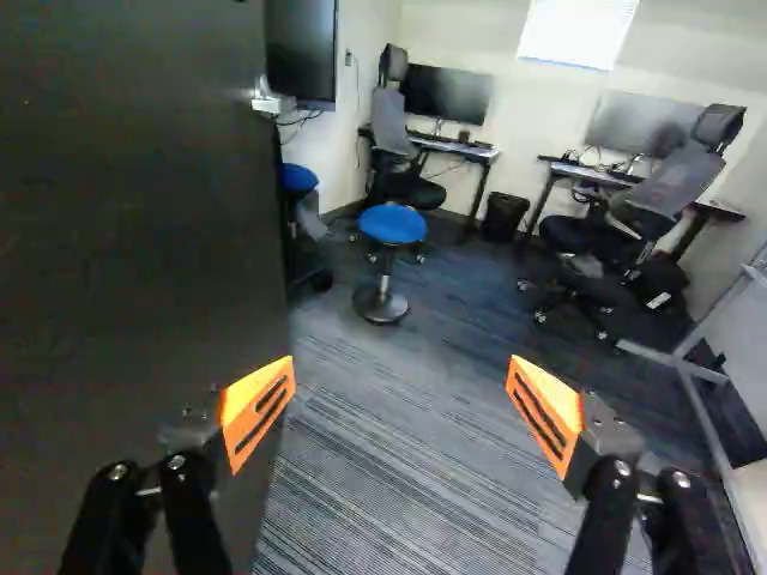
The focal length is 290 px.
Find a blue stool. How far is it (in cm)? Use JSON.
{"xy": [396, 227], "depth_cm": 128.0}
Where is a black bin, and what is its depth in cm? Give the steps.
Position in the image: (507, 210)
Edge pixels: (486, 214), (519, 223)
Size in the image = √((519 - 486)² + (223 - 214)²) = 34 px
True size ≈ 31.3 cm
Distance from the camera = focal length · true size / size in the image = 290 · 31.3 / 34 = 267.0 cm
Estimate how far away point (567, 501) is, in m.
0.959
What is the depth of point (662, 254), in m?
2.335
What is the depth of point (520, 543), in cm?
85.0
